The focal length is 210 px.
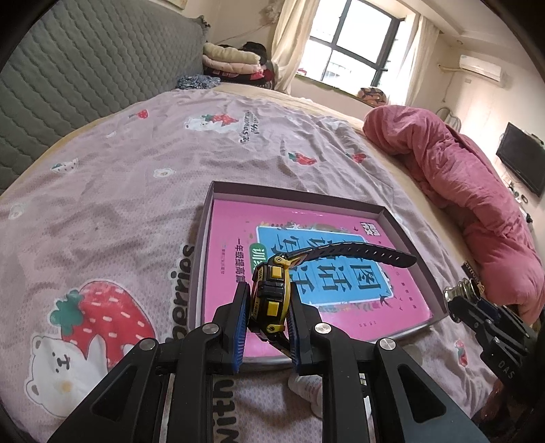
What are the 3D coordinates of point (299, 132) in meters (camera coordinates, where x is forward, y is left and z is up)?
(0.597, -0.095, 0.315)

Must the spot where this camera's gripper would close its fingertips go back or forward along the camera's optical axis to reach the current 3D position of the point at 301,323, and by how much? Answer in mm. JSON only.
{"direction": "back", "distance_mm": 52}

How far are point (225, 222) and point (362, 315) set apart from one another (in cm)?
19.7

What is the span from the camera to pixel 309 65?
2.474 meters

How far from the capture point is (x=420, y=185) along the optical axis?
26.73 inches

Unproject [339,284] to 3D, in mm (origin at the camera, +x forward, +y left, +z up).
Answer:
(227, -81, -58)

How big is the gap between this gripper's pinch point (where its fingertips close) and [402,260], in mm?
111

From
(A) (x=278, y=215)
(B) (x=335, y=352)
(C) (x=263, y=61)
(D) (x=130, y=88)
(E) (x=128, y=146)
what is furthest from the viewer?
(C) (x=263, y=61)

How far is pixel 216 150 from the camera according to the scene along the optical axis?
39.7 centimetres

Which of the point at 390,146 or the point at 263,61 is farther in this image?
the point at 263,61

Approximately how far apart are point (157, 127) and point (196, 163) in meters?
0.207

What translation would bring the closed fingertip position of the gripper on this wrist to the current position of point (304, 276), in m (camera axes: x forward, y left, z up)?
(0.096, -0.039, -0.012)

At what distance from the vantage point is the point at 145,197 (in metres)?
0.248

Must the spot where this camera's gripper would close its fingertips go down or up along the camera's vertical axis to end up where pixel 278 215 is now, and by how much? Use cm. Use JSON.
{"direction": "up", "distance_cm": 6.0}

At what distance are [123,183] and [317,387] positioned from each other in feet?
1.122

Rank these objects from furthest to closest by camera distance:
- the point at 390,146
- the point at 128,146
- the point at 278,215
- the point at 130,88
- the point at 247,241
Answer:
the point at 390,146, the point at 130,88, the point at 128,146, the point at 278,215, the point at 247,241

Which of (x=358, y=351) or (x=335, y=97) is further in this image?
(x=335, y=97)

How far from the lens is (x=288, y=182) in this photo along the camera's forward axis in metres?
0.383

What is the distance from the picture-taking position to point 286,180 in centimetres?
38.7

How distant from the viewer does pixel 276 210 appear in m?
0.303

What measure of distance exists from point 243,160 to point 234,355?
38.0cm

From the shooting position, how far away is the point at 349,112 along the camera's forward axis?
97.37 inches

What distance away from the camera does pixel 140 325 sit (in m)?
0.142

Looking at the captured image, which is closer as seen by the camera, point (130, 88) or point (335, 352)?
point (335, 352)

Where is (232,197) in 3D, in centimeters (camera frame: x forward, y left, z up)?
(29.0, 5.1, 5.1)

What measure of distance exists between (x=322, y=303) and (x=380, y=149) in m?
0.983

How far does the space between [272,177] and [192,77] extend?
117.1 centimetres
